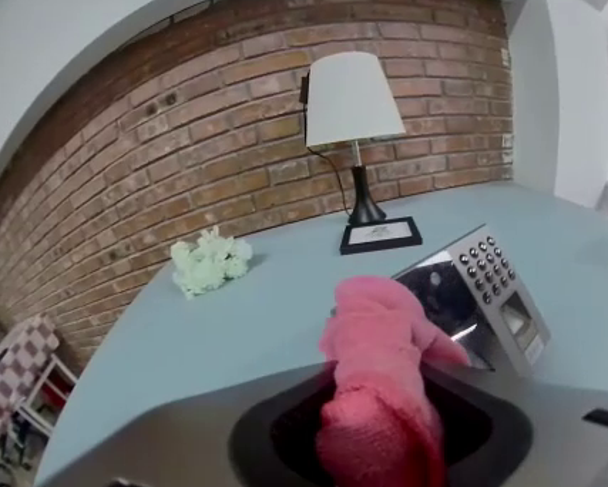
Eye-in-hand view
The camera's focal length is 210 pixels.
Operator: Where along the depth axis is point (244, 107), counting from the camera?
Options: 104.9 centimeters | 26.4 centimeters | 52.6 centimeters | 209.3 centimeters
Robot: 52.6 centimeters
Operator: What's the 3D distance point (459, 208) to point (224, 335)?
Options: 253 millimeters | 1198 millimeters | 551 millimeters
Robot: 551 millimeters
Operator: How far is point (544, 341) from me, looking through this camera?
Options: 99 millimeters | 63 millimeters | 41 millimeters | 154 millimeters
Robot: 99 millimeters
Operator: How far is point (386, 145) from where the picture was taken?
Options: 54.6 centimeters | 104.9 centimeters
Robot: 54.6 centimeters
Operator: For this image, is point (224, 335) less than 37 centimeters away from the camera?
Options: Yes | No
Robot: Yes
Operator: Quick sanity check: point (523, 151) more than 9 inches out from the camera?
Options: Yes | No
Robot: Yes
